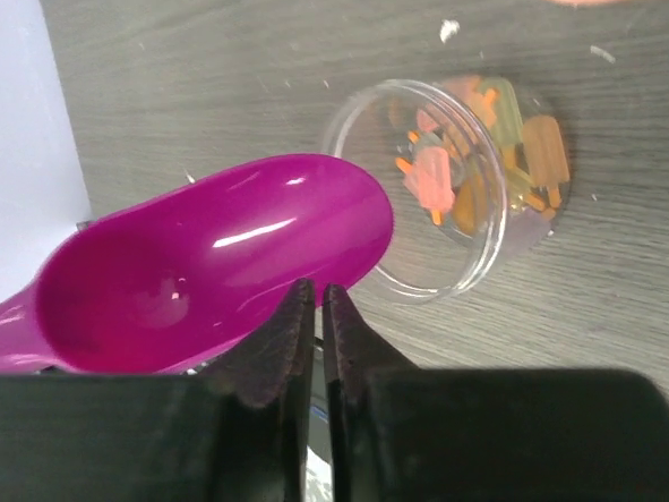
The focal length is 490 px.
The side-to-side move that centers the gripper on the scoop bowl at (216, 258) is 4 cm to the left.
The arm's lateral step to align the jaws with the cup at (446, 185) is 6 cm to the right.
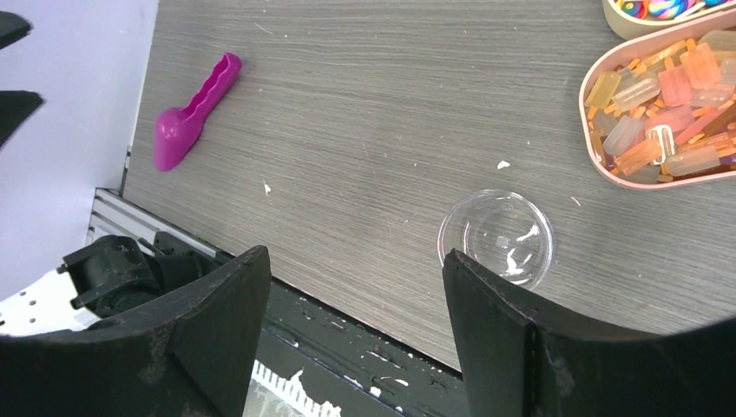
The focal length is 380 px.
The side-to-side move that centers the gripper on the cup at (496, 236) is 12 cm to the right.
